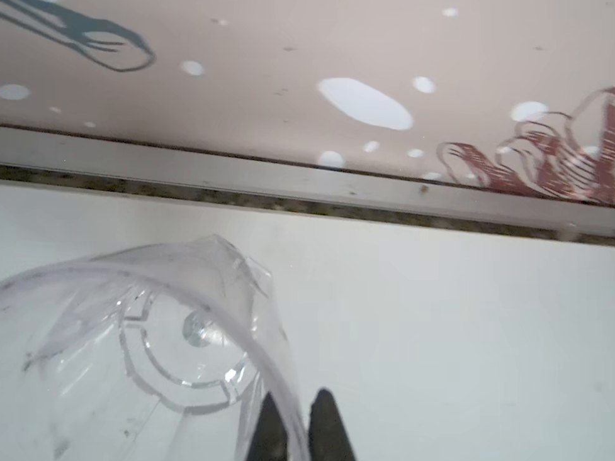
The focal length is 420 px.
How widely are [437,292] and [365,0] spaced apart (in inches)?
6.54

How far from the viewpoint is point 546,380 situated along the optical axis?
26.7 centimetres

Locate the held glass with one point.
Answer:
[60, 387]

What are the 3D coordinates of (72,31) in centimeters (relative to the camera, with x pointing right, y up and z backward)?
(-10.3, 8.1, -17.3)

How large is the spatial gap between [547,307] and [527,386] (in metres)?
0.05

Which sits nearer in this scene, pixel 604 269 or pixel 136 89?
pixel 136 89

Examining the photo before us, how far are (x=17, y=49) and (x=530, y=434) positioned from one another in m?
0.32

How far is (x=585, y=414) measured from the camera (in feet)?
0.88

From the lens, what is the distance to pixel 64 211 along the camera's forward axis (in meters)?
0.22

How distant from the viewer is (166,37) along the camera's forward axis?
177 millimetres

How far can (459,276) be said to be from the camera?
269 mm

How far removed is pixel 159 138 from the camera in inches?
9.94

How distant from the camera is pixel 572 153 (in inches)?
10.86

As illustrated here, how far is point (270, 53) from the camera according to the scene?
0.618 ft

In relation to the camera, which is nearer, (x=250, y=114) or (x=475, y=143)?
(x=250, y=114)

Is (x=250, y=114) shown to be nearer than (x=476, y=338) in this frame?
Yes

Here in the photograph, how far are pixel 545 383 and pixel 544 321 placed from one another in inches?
1.30

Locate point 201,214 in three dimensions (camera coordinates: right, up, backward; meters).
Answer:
(-0.059, 0.010, -0.236)
